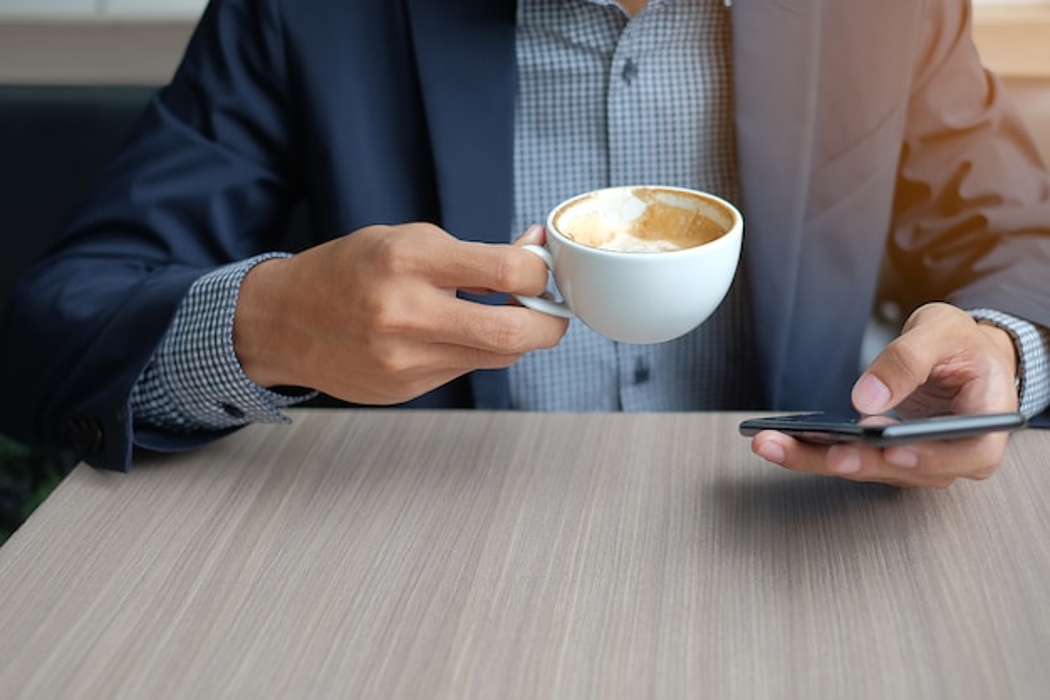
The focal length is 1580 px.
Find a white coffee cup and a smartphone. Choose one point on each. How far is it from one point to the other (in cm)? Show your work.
White coffee cup: pixel (639, 261), depth ≈ 76.5 cm
Smartphone: pixel (881, 427), depth ≈ 75.5 cm
Difference across the image ≈ 14.0 cm
Depth difference = 76.5 − 75.5 = 1.0 cm
Total distance = √(difference across the image² + depth difference²) = √(14.0² + 1.0²) = 14.0 cm
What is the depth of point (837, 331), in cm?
111.9
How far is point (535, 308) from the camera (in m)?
0.815
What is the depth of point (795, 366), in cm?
110.4
